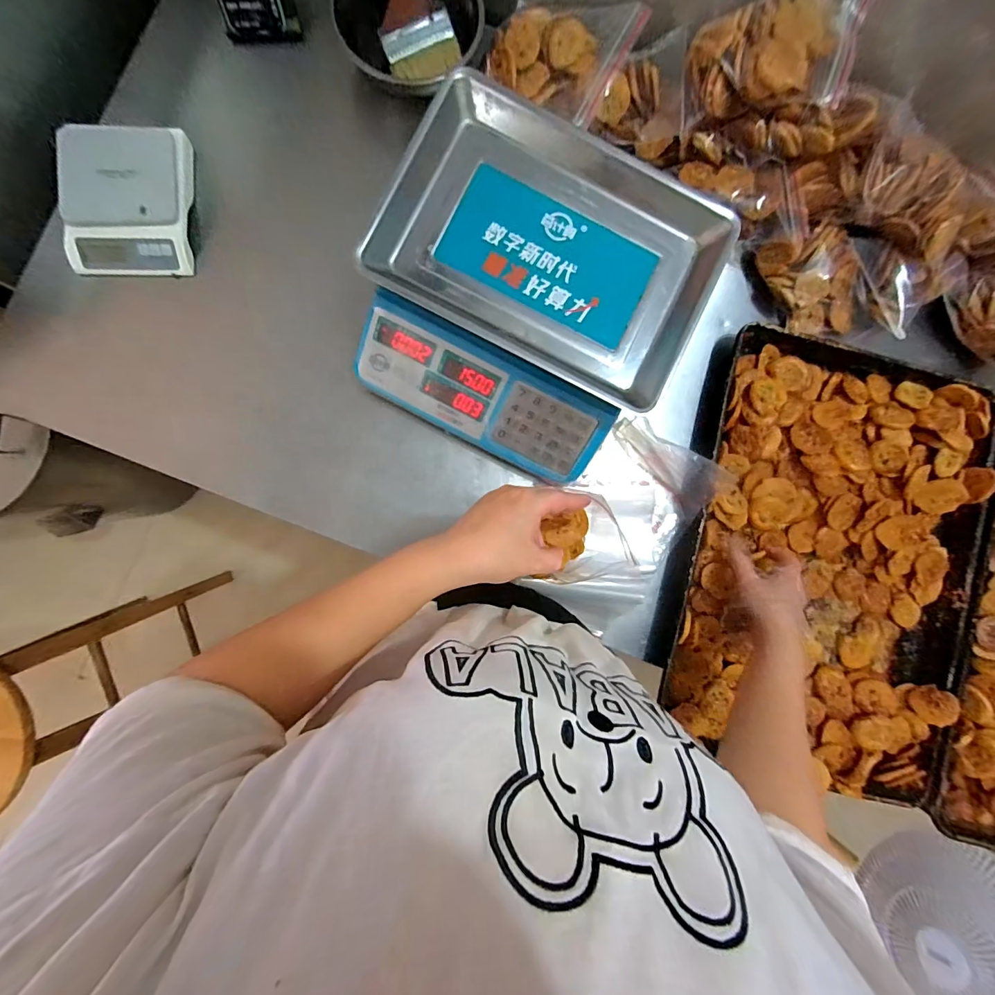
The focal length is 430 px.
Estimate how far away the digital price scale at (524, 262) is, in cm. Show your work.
Endpoints: (401, 162), (699, 319)
Actual size ≈ 42.9 cm
Size in the image = √((699 - 401)² + (319 - 162)²) = 337 px
Depth = focal length × actual size / size in the image = 430 × 42.9 / 337 = 54.7 cm
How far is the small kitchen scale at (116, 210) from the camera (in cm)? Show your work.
Endpoints: (125, 126), (125, 276)
Actual size ≈ 19.9 cm
Size in the image = 276 - 126 = 150 px
Depth = focal length × actual size / size in the image = 430 × 19.9 / 150 = 57.0 cm
